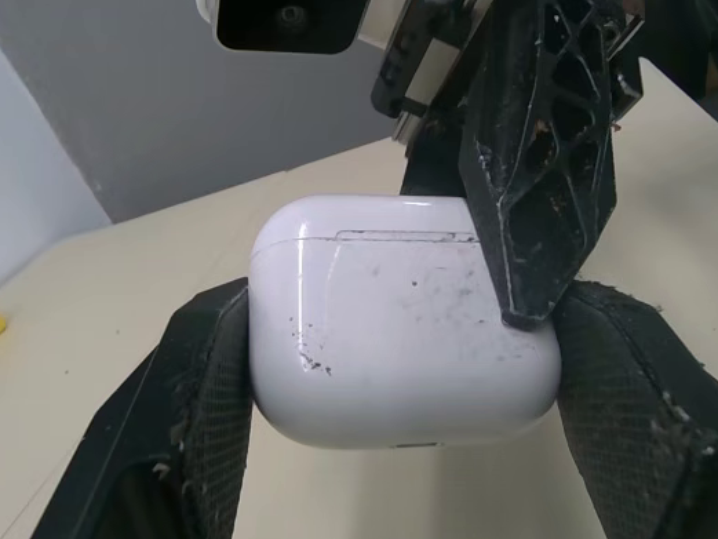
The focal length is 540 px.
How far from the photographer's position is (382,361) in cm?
8.1

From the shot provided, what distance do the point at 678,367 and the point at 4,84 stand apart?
981 mm

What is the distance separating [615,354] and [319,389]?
4.1 cm

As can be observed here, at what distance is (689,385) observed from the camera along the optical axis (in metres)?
0.07

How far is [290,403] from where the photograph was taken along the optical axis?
0.267ft

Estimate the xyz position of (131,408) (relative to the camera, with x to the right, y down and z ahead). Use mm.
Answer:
(-27, 17, 66)

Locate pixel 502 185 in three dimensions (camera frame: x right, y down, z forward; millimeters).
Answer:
(23, -13, 87)

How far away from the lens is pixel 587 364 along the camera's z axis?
0.263ft

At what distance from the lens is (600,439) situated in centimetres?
7.7

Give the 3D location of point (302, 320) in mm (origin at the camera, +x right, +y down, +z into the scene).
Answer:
(-9, 8, 84)

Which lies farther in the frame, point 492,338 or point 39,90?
point 39,90

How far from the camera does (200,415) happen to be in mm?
66

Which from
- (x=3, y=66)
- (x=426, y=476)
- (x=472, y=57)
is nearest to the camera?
(x=472, y=57)

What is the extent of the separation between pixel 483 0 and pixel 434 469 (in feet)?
0.54

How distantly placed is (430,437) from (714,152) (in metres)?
0.33

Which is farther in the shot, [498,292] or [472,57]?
[472,57]

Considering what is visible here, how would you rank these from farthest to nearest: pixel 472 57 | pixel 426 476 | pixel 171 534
1. pixel 426 476
2. pixel 472 57
3. pixel 171 534

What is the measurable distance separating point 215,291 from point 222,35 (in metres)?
0.07

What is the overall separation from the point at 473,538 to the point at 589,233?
0.13 metres

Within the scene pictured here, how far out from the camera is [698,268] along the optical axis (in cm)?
24.5

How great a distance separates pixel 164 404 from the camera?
65mm

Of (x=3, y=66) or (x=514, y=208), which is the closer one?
(x=514, y=208)

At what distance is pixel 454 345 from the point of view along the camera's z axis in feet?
0.27
